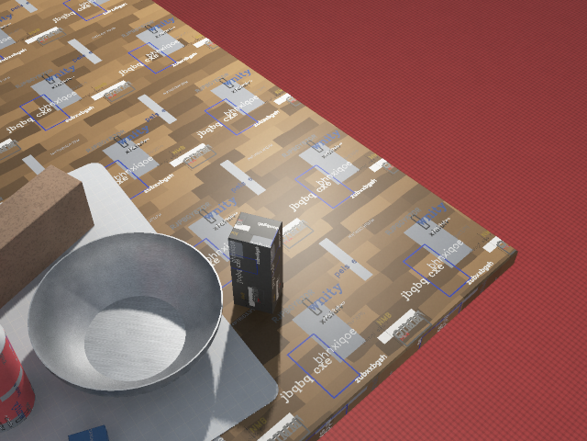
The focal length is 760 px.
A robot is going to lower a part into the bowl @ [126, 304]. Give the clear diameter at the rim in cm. 20.3 centimetres
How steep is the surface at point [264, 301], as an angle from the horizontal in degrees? 90 deg
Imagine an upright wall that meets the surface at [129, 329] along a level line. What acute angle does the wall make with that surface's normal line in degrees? 0 deg
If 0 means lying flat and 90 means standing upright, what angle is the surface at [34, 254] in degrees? 90 deg
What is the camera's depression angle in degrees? 48 deg
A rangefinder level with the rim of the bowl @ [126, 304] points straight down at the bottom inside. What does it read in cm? 6.2 centimetres
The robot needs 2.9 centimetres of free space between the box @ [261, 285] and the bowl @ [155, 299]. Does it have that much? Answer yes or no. No
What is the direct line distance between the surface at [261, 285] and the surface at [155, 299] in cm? 13.4 centimetres
